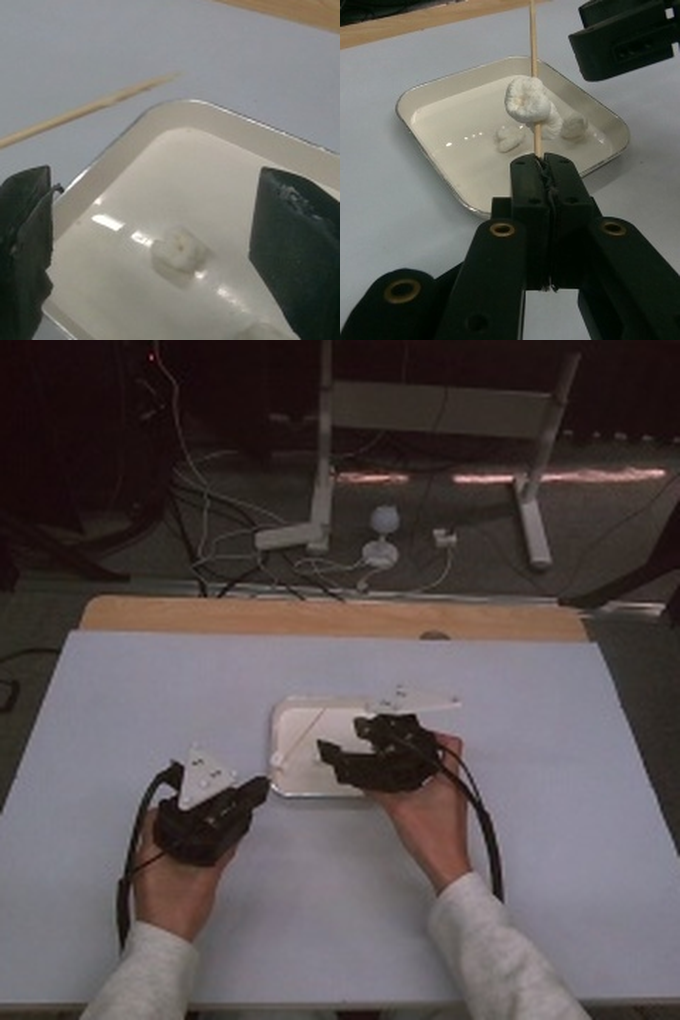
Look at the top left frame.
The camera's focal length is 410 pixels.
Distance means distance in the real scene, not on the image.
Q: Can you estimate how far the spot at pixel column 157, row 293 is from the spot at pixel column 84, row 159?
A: It's about 9.8 centimeters.
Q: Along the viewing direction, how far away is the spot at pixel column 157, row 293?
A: Somewhere near 19.2 centimeters.
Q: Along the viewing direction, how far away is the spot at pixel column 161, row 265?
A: The camera is 20.1 centimeters from the spot at pixel column 161, row 265.
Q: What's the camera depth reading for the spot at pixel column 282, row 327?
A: 18.1 centimeters, roughly.
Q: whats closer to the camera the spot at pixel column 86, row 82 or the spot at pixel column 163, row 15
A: The spot at pixel column 86, row 82 sits closer.
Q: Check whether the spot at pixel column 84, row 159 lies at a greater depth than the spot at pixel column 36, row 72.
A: Nope.
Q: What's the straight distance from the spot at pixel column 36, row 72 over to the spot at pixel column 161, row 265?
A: roughly 18.8 centimeters
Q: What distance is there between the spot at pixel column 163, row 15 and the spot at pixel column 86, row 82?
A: 9.8 centimeters
